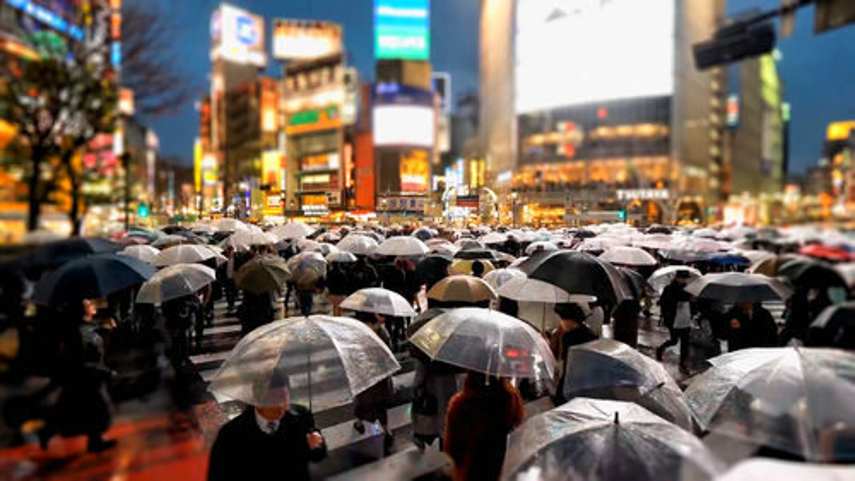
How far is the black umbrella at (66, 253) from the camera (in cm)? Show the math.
Edges: (23, 272), (115, 241)
True size ≈ 33.0 cm
Size in pixels = √((115 - 23)² + (272 - 241)²) = 97 px
Focal length ≈ 530 px
Depth = focal length × true size / size in pixels = 530 × 33.0 / 97 = 180.3 cm
